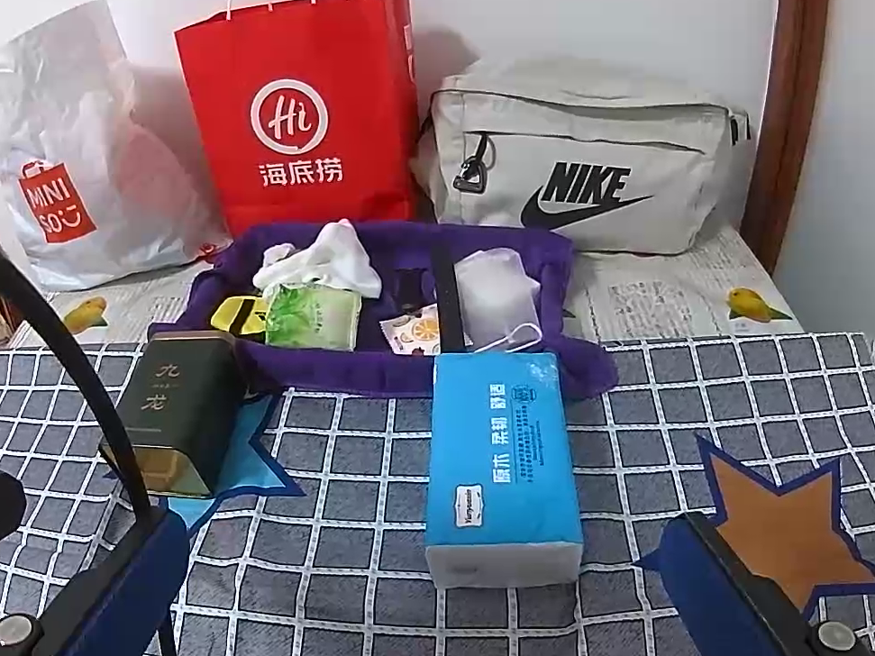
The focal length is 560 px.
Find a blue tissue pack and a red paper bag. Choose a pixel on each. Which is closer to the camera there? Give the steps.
Blue tissue pack: at (501, 523), depth ≈ 29.1 cm
Red paper bag: at (305, 109), depth ≈ 52.1 cm
Comparison: 29.1 < 52.1
Answer: blue tissue pack
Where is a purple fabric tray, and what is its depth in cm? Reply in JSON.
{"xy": [396, 247], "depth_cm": 58.3}
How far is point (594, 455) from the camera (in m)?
0.387
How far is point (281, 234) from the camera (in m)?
0.600
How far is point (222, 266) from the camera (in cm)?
52.9
